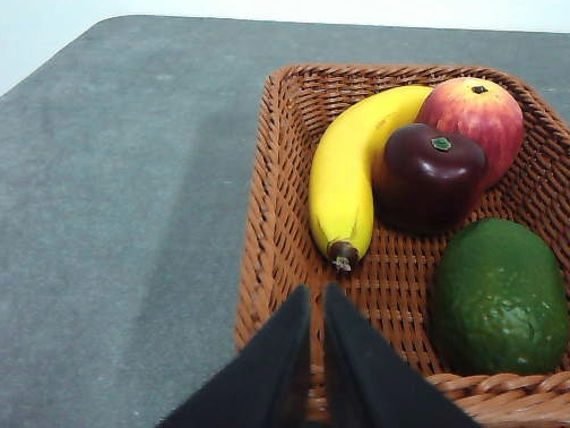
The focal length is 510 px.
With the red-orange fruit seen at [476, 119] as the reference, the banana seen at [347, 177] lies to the left in the picture.
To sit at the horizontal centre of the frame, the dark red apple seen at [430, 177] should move left.
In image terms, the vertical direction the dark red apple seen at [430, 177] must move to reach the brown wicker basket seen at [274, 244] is down.
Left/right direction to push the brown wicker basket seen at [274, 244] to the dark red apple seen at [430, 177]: right.
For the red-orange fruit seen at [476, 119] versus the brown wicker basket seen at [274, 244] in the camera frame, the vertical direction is up.
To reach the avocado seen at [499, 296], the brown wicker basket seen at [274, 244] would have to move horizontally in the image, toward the right.
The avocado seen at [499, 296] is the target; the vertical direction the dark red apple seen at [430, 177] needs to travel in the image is down.
